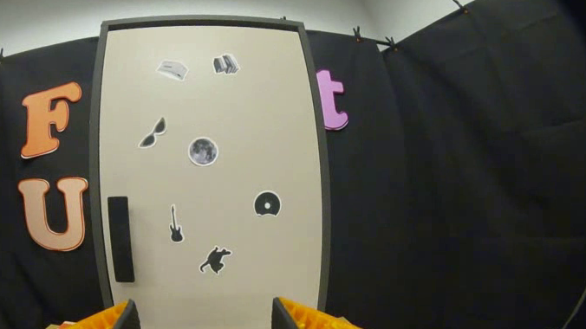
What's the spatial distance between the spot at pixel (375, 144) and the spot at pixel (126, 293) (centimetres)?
101.4 cm
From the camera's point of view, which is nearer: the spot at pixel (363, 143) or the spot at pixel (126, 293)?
The spot at pixel (126, 293)
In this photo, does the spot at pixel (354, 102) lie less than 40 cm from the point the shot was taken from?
No
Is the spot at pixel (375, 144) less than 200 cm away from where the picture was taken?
Yes
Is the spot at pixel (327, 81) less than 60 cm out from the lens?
No
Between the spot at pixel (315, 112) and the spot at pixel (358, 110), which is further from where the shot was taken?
The spot at pixel (358, 110)
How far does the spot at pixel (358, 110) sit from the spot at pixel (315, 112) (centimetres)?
74.9 cm
